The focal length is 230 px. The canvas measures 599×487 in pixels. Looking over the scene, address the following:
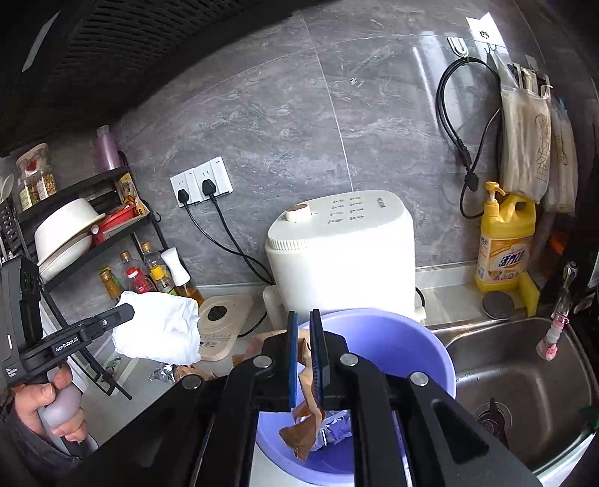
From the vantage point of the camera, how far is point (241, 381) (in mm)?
66

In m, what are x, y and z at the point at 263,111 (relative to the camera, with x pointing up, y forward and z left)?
(0.288, 0.387, 0.071)

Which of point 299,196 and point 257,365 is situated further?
point 299,196

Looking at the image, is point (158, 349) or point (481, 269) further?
point (481, 269)

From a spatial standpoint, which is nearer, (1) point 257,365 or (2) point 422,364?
(1) point 257,365

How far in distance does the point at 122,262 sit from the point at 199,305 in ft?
1.01

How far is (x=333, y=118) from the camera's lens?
369mm

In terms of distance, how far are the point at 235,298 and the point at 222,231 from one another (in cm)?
18.3

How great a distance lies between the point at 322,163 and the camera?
418 mm

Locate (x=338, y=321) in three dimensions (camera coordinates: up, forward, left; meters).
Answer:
(-0.074, 0.255, -0.045)

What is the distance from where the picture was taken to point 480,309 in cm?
35.4

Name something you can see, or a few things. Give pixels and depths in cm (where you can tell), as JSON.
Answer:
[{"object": "yellow detergent bottle", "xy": [505, 244]}, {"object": "steel sink", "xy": [524, 375]}, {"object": "open purple bin", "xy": [412, 330], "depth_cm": 20.8}, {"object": "cream appliance", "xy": [337, 259], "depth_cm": 24.4}]

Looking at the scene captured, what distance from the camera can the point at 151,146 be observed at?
0.47 meters

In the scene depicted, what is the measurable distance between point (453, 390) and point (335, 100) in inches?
17.92

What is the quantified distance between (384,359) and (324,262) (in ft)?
0.47

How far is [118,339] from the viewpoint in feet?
0.60

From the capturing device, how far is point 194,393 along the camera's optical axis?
60mm

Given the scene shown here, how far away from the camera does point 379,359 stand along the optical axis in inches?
10.16
